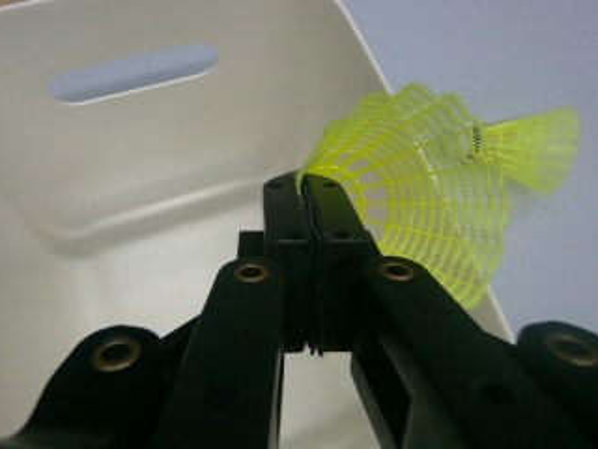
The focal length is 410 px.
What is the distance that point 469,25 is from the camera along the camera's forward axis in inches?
15.07

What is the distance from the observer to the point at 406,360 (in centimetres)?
6.2

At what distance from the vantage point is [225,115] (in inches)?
9.81

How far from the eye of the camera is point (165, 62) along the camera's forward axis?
0.313 meters

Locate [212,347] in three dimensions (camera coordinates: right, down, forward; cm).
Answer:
(-1.3, 1.8, 6.0)

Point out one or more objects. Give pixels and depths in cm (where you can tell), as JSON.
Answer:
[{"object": "held shuttlecock", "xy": [427, 204]}, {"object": "bin", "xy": [15, 232], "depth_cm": 21.5}]

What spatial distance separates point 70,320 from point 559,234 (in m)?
0.363

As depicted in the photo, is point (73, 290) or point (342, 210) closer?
point (342, 210)

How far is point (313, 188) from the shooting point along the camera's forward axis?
12.3 centimetres

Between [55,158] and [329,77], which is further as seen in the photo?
[55,158]

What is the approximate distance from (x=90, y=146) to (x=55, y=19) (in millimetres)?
88

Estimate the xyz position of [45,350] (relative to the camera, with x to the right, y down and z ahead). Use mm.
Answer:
(-153, 76, 233)

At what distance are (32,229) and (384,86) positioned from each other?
21.6 centimetres

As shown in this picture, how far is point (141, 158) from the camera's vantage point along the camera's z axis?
258 mm

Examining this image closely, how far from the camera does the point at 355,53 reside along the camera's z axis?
169mm

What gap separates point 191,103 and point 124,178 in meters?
0.076

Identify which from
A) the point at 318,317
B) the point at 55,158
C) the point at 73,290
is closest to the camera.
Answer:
the point at 318,317

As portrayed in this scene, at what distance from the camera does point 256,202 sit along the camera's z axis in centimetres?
28.9
